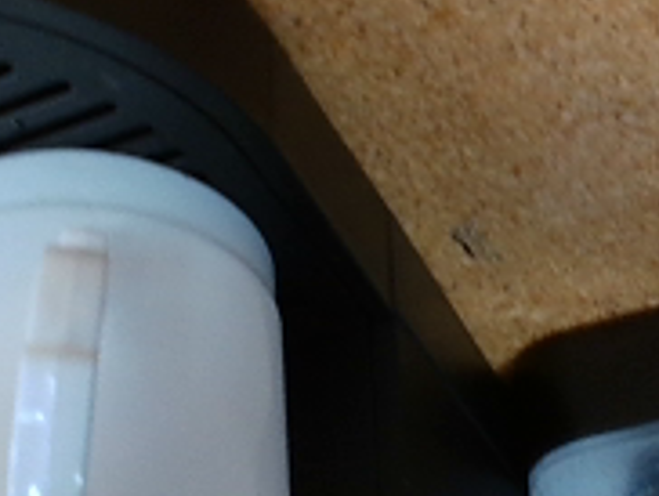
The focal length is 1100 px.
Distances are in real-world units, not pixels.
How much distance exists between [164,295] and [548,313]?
0.131 m

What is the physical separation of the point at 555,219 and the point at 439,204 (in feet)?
0.087

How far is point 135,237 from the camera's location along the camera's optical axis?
0.168 meters

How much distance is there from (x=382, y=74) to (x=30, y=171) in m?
0.068

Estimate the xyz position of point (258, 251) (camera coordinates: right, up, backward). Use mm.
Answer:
(-12, -1, -189)

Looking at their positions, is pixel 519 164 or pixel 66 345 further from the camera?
pixel 519 164

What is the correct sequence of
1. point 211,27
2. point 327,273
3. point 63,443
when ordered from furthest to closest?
1. point 327,273
2. point 211,27
3. point 63,443

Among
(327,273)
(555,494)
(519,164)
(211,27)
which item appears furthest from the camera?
(555,494)

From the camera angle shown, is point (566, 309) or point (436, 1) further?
point (566, 309)

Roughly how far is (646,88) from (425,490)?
0.087 m

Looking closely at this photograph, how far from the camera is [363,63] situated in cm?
20.5

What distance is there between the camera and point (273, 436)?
16.8cm

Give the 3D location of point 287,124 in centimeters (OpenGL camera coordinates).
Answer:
(-0.7, 2.1, -18.7)

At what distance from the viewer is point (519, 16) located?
197 millimetres

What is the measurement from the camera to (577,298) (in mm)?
264

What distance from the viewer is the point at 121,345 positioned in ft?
0.506

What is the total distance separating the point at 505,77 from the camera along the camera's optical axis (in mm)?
208

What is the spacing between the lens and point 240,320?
6.79 inches

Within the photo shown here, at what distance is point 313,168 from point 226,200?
0.056 feet

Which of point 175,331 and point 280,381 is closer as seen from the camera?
point 175,331

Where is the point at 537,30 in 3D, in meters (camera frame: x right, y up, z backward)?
(0.037, 0.039, -0.200)

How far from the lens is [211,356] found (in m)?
0.162

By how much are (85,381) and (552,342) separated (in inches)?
6.98
